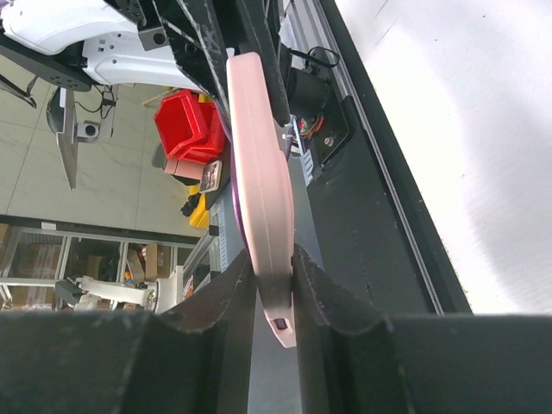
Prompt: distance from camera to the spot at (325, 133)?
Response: The depth is 0.476 meters.

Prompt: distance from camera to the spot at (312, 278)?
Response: The depth is 0.102 meters.

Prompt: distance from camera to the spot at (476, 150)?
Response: The depth is 0.283 meters.

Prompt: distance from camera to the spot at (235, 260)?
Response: The depth is 0.120 meters.

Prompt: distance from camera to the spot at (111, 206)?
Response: The depth is 2.608 meters.

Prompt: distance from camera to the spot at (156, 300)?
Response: The depth is 0.961 meters.

